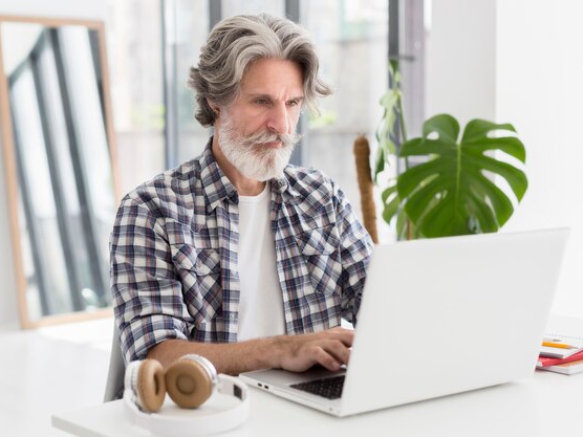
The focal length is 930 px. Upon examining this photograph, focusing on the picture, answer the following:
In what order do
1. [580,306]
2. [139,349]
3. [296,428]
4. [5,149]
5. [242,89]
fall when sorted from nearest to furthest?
[296,428], [139,349], [242,89], [580,306], [5,149]

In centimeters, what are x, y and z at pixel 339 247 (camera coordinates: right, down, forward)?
(11, 7, 211)

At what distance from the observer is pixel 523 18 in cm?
341

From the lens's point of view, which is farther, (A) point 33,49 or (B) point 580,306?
(A) point 33,49

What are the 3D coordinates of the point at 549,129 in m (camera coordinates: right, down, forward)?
(0.97, -0.34, 3.48)

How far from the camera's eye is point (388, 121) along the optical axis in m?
3.52

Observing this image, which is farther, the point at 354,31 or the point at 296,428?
the point at 354,31

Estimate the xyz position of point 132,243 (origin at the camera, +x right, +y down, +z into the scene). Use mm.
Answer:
(-314, 50, 1841)

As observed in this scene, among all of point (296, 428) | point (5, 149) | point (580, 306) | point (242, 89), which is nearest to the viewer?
point (296, 428)

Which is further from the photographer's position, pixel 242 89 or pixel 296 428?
pixel 242 89

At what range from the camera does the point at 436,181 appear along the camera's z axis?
2959 millimetres

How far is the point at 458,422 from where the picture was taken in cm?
135

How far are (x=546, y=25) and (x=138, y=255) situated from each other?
7.15 feet

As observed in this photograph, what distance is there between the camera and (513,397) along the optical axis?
1.49 m

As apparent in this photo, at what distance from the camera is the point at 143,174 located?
21.0 ft

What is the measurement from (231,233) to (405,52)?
9.45 feet

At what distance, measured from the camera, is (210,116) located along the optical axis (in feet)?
7.37

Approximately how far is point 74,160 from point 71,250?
512mm

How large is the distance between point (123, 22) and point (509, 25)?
350 cm

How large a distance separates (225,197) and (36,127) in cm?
338

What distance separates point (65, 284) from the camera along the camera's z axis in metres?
5.19

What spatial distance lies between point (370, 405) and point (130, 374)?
0.35m

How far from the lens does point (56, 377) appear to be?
397 cm
